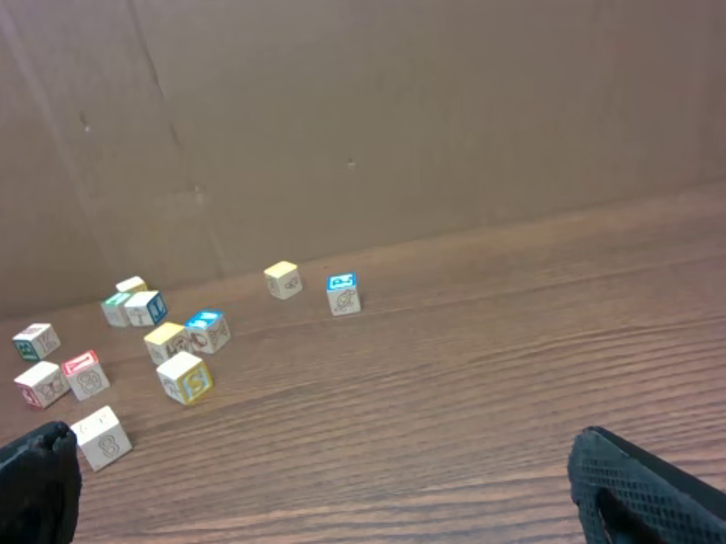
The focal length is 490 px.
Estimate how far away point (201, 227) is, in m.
0.620
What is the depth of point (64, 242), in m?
0.631
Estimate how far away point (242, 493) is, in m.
0.320
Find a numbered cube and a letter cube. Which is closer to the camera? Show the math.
Numbered cube: pixel (183, 377), depth: about 40.8 cm
Letter cube: pixel (35, 340), depth: about 53.4 cm
Compare the depths: 40.8 < 53.4
Answer: numbered cube
